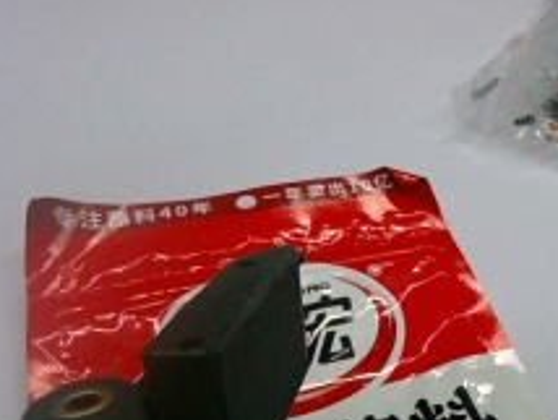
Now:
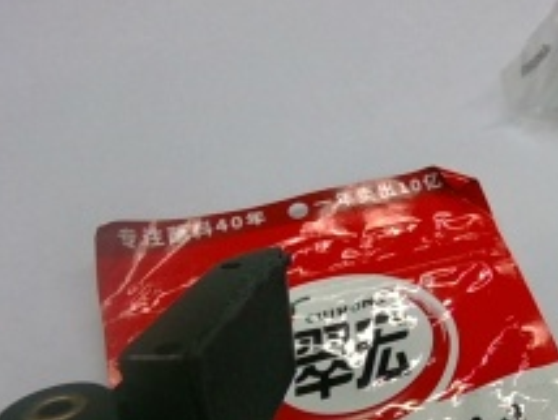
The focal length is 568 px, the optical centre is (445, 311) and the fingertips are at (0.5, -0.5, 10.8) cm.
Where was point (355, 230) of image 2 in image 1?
[303, 223]
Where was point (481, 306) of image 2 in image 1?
[429, 296]
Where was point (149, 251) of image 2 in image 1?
[85, 232]
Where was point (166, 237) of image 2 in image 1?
[105, 220]
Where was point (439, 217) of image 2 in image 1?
[388, 214]
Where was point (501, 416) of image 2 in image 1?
[448, 398]
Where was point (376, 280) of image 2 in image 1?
[323, 269]
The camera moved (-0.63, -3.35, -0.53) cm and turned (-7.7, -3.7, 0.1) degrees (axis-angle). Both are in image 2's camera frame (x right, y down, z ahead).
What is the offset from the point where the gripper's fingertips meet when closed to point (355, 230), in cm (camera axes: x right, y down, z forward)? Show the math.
Match in image 1: (303, 223)
Lens distortion: small
With the camera's turn undone = (303, 223) rotated by (7.7, 3.7, -0.1) degrees = (338, 145)
Shift in y = 145 − 230 = -85 px
Pixels from centre = 145 − 311 = -166 px
Depth = (focal length × move down − pixels from centre × move ahead) / shift = (568 × (-3.35) − (-166) × (-0.53)) / (-85) = (-1902.8 − 87.98) / (-85) = -1990.78 / (-85) = 23.4 cm
Right of the camera = (x − centre x) × depth / focal length = (355 − 445) × 23.4 / 568 = -3.7 cm
Down from the camera = (y − centre y) × depth / focal length = (230 − 311) × 23.4 / 568 = -3.3 cm
From the fingertips = (right, down, depth) − fingertips = (-3.7, -3.3, 23.4) − (0.5, -0.5, 10.8) = (-4.2, -2.8, 12.6) cm
Between the fingers? no
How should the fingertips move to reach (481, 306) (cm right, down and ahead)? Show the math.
Match in image 1: (429, 296)
Lens distortion: small
With the camera's turn undone = (429, 296) rotated by (7.7, 3.7, -0.1) degrees = (466, 219)
Shift in y = 219 − 306 = -87 px
Pixels from centre = 219 − 311 = -92 px
Depth = (focal length × move down − pixels from centre × move ahead) / shift = (568 × (-3.35) − (-92) × (-0.53)) / (-87) = (-1902.8 − 48.76) / (-87) = -1951.56 / (-87) = 22.4 cm
Right of the camera = (x − centre x) × depth / focal length = (481 − 445) × 22.4 / 568 = 1.4 cm
Down from the camera = (y − centre y) × depth / focal length = (306 − 311) × 22.4 / 568 = -0.2 cm
From the fingertips = (right, down, depth) − fingertips = (1.4, -0.2, 22.4) − (0.5, -0.5, 10.8) = (0.9, 0.3, 11.6) cm
Between the fingers? no
